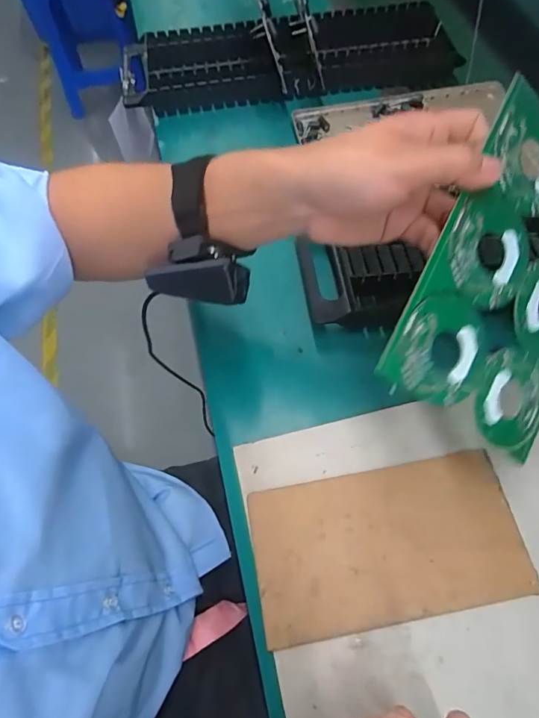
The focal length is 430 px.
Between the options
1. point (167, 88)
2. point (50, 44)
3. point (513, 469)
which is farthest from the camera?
point (50, 44)

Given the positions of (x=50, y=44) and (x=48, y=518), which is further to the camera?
(x=50, y=44)

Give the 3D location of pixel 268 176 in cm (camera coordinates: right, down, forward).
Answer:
(0.1, -11.0, 27.2)

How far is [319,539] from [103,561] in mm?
167

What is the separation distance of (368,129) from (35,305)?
0.853 feet

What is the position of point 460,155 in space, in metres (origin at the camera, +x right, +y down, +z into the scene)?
(0.110, -0.116, 0.250)

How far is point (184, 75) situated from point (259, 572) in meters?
0.584

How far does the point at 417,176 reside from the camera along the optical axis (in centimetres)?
25.1

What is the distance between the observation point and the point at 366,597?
29.9 cm

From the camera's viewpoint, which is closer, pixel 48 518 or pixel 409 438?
pixel 48 518

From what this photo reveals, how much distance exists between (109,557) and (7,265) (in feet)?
0.736

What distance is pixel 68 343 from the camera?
0.676m

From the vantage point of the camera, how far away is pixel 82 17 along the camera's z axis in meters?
1.686

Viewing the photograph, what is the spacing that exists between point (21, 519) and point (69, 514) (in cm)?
4.5

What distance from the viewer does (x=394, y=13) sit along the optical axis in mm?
628

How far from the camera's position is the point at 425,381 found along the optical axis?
0.848 feet

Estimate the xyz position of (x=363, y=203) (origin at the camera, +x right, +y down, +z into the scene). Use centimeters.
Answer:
(5.8, -9.4, 26.7)

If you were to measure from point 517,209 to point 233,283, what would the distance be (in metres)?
0.193

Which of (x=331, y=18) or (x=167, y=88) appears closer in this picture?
(x=167, y=88)

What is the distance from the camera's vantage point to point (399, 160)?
24.8cm

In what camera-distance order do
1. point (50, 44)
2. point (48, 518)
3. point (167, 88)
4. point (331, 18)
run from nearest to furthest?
point (48, 518) → point (167, 88) → point (331, 18) → point (50, 44)

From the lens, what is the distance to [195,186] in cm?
30.3

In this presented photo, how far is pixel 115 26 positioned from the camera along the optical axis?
1.581 meters
